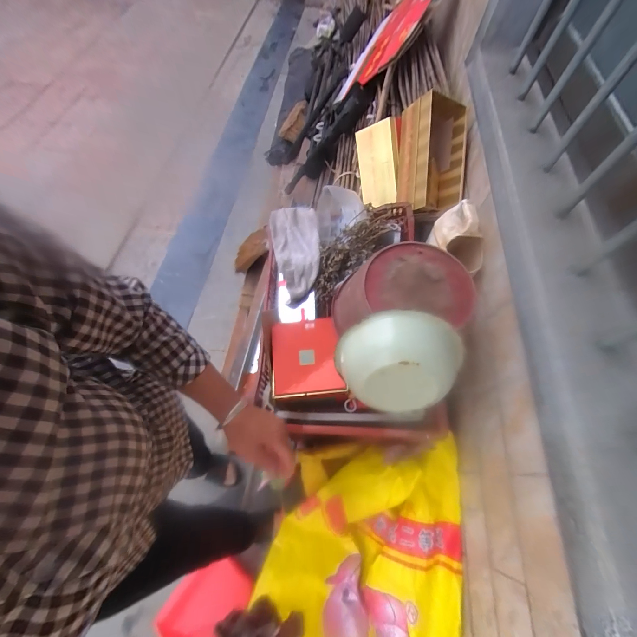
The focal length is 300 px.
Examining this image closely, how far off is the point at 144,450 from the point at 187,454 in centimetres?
27.5

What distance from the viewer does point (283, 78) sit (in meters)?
2.180

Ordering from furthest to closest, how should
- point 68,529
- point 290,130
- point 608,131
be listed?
point 290,130 → point 608,131 → point 68,529

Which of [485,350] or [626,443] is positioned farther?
[485,350]

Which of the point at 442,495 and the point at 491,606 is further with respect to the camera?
the point at 442,495

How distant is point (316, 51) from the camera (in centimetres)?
165.2

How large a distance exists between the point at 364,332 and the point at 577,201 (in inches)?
18.05

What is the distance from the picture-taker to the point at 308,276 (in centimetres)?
75.7

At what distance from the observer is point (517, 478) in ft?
1.672

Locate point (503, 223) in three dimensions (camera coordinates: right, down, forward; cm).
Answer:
(40.1, -20.7, 65.5)

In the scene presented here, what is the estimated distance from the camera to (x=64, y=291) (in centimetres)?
24.5

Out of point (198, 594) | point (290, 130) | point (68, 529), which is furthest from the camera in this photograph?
point (290, 130)

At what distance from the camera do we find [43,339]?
20.5cm

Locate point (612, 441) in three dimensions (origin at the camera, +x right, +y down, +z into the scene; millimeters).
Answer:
(393, 165, 403)

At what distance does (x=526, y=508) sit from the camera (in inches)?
18.95

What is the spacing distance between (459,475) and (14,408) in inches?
29.64

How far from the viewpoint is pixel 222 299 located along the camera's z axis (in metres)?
1.426

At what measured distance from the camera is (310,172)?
4.436 feet

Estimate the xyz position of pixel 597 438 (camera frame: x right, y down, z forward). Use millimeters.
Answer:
(372, 161, 402)

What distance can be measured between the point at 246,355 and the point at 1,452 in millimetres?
895

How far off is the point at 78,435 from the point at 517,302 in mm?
671

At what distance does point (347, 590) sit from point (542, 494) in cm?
56.2

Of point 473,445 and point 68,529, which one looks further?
point 473,445
